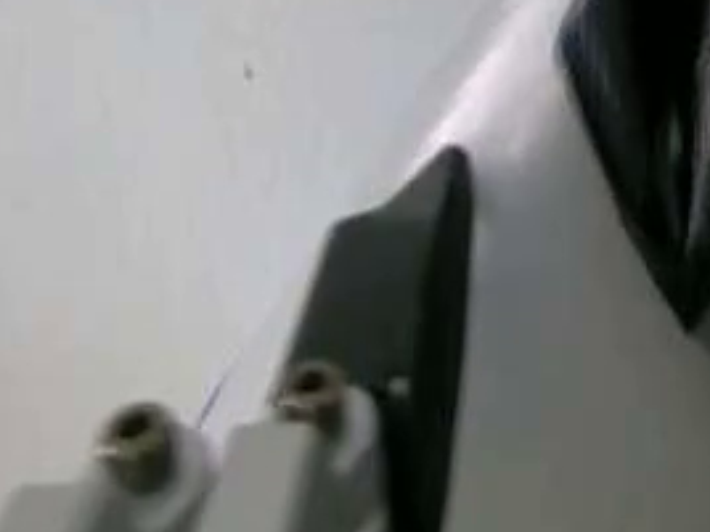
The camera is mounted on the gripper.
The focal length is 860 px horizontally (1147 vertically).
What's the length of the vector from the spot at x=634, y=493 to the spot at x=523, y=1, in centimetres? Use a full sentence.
The estimated distance from the spot at x=523, y=1 to the spot at x=634, y=493 is 7.0cm.
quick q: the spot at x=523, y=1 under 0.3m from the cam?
Yes
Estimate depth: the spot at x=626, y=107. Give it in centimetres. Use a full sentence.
The estimated depth of the spot at x=626, y=107 from the camera is 11.7cm.
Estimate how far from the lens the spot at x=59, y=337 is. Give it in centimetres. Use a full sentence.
From where the picture was taken, the spot at x=59, y=337 is about 28.6cm away.
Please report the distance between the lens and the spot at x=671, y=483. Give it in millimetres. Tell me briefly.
The depth of the spot at x=671, y=483 is 142mm.
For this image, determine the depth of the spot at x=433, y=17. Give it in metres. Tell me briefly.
The spot at x=433, y=17 lies at roughly 0.177m from the camera.
